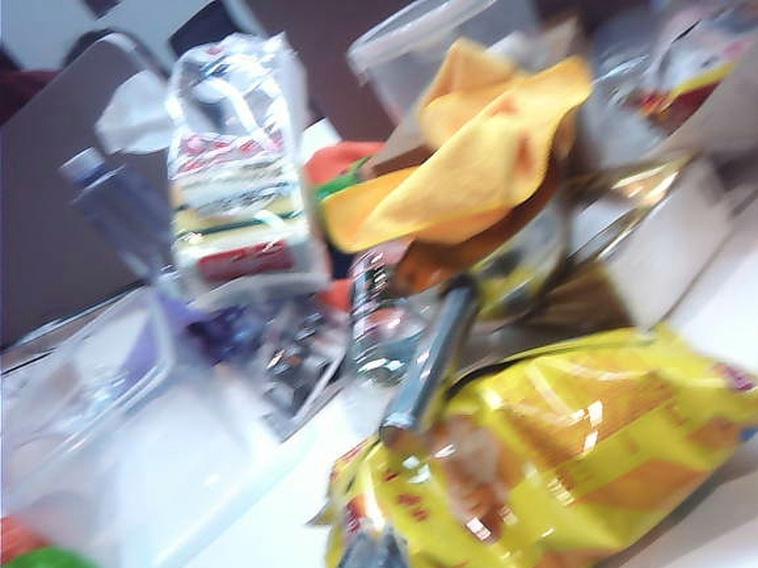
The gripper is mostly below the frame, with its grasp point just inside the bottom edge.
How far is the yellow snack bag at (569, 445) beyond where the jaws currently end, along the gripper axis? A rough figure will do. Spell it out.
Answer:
Four inches
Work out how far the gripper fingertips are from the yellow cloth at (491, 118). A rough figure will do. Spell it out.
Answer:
Thirteen inches
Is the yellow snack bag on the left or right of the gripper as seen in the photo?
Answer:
Right
